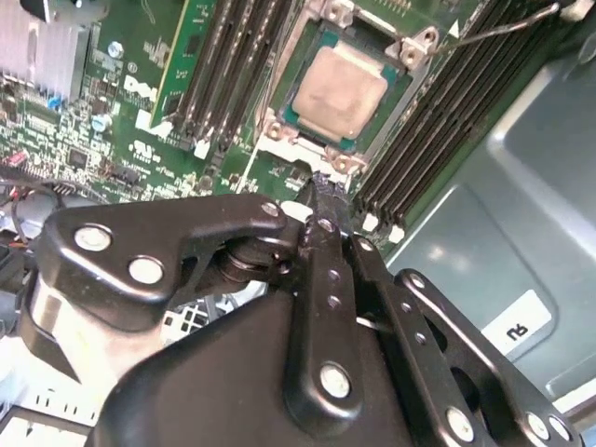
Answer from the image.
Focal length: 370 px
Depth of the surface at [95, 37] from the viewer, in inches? 7.8
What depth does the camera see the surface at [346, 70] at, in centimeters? 19.6
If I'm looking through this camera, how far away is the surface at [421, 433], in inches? 2.6
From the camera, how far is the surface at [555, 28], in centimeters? 18.6
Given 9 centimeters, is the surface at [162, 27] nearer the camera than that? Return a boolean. False
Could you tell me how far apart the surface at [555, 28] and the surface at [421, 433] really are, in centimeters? 21.3
